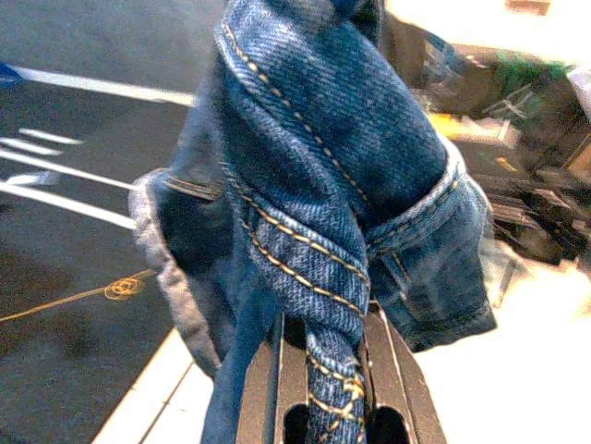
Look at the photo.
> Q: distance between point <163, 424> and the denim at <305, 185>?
Approximately 96.2 centimetres
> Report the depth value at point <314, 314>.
Approximately 7.5 centimetres
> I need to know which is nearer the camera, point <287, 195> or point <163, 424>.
Point <287, 195>
